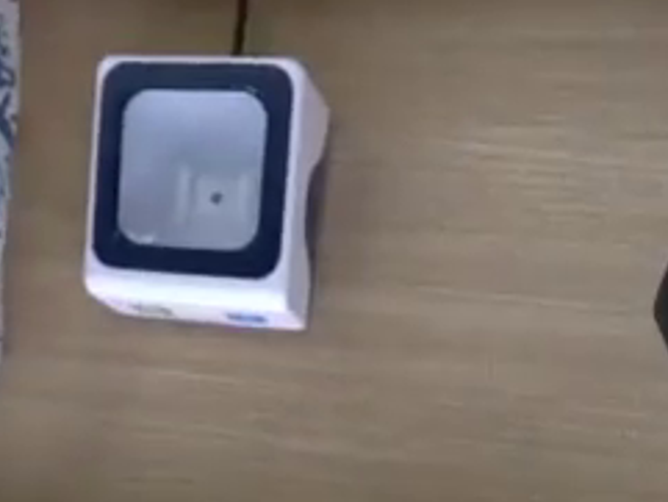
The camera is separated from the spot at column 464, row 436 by 37.6 centimetres.
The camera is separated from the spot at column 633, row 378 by 37.3 centimetres.
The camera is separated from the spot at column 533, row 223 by 39.2 centimetres.
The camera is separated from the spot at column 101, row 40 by 43.8 centimetres.
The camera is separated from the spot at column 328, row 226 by 40.2 centimetres.
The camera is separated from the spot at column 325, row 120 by 40.9 centimetres.
